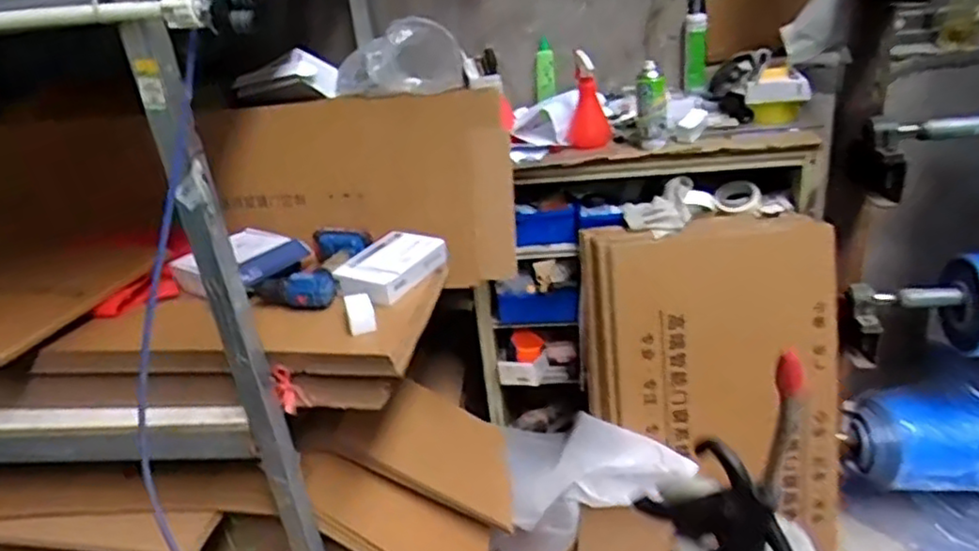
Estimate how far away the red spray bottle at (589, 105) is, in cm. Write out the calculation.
Opposite edges: (583, 50), (576, 148)
True size ~ 21.9 cm
Apparent size = sqrt((583 - 576)**2 + (148 - 50)**2) = 98 px
Focal length ~ 680 px
Depth = focal length * true size / apparent size = 680 * 21.9 / 98 = 152.0 cm
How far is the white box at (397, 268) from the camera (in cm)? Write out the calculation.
Opposite edges: (345, 295), (432, 236)
True size ~ 19.8 cm
Apparent size = sqrt((432 - 345)**2 + (295 - 236)**2) = 105 px
Depth = focal length * true size / apparent size = 680 * 19.8 / 105 = 128.2 cm
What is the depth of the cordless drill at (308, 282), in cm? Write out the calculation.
Opposite edges: (281, 305), (364, 232)
True size ~ 20.7 cm
Apparent size = sqrt((364 - 281)**2 + (305 - 232)**2) = 111 px
Depth = focal length * true size / apparent size = 680 * 20.7 / 111 = 126.8 cm
